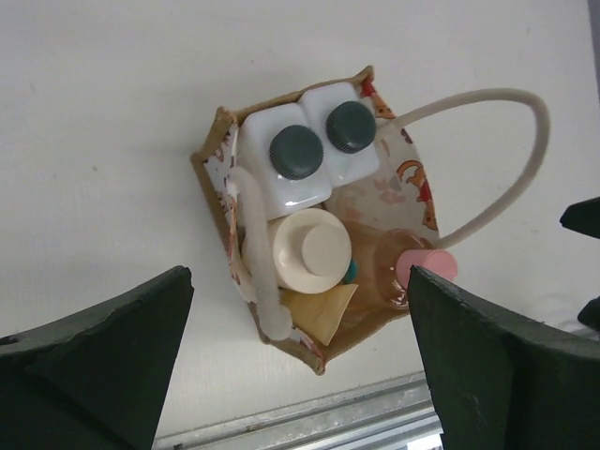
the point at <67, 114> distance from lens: 35 cm
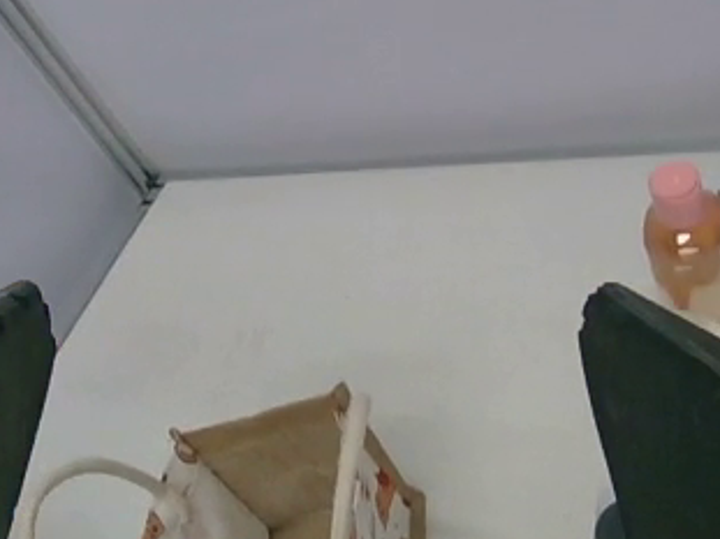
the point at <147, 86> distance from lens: 108 cm
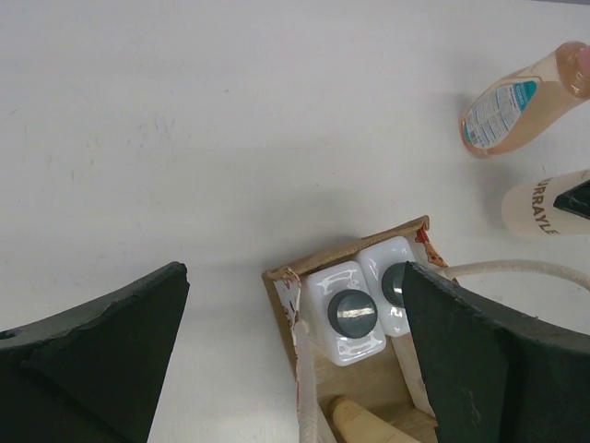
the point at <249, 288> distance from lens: 43 cm
